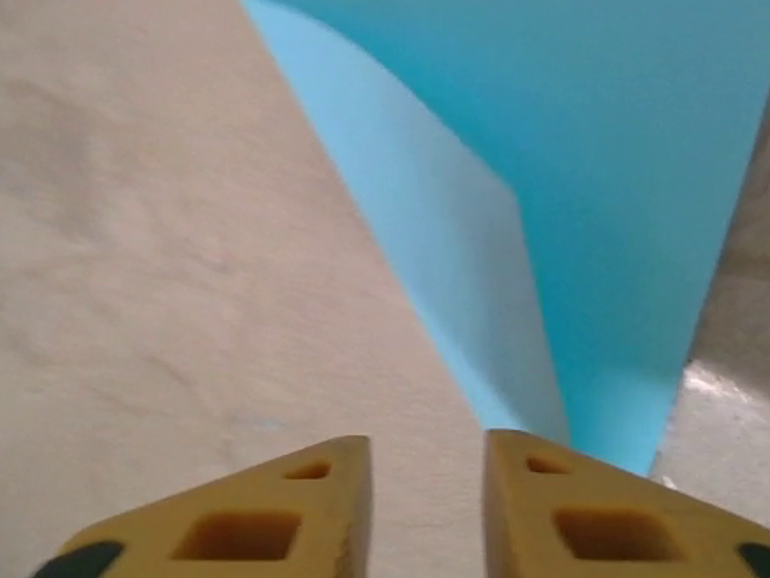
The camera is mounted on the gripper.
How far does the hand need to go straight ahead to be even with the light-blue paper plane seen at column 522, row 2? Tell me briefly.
Still 4.3 cm.

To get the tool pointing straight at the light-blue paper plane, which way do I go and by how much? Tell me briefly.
Shift it 1.4 cm to the right and 5.3 cm up.

